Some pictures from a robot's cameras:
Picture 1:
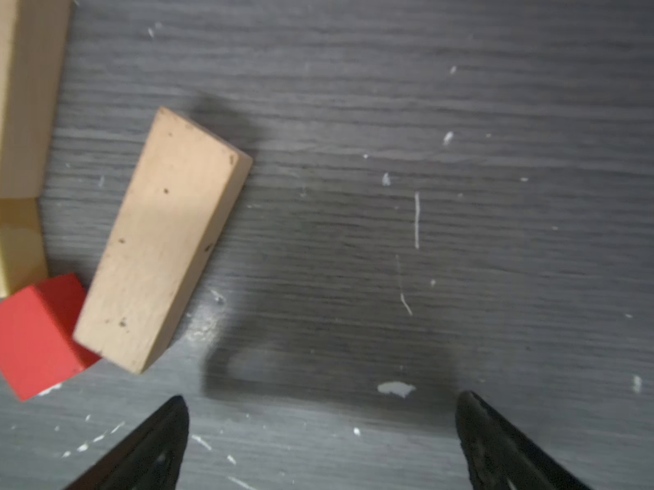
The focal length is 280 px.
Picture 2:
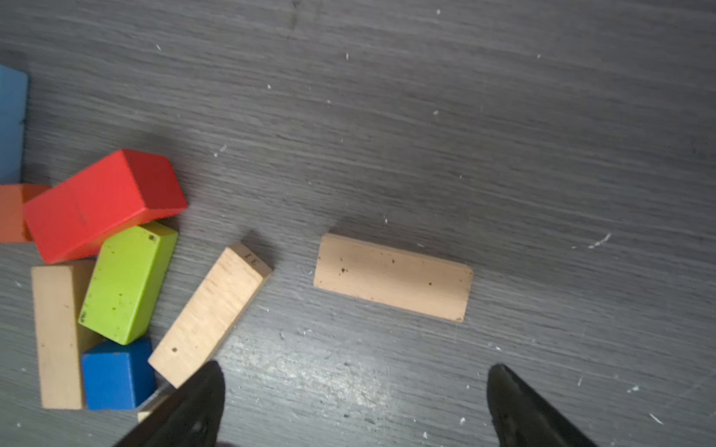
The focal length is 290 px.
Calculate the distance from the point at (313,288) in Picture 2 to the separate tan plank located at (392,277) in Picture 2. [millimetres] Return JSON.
{"value_mm": 45}
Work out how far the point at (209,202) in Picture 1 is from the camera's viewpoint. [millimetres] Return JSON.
{"value_mm": 76}
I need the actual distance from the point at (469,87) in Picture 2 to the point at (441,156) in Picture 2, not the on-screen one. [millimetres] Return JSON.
{"value_mm": 34}
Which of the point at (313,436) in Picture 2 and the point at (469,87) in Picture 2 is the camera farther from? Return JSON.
{"value": "point at (313,436) in Picture 2"}
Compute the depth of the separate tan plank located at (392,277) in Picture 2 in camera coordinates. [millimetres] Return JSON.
{"value_mm": 138}
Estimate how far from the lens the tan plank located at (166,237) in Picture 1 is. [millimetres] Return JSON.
{"value_mm": 78}
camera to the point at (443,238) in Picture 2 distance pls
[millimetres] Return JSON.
{"value_mm": 148}
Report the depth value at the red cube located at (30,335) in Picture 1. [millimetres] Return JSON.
{"value_mm": 88}
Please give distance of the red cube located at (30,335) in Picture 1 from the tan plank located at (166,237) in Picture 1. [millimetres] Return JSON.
{"value_mm": 59}
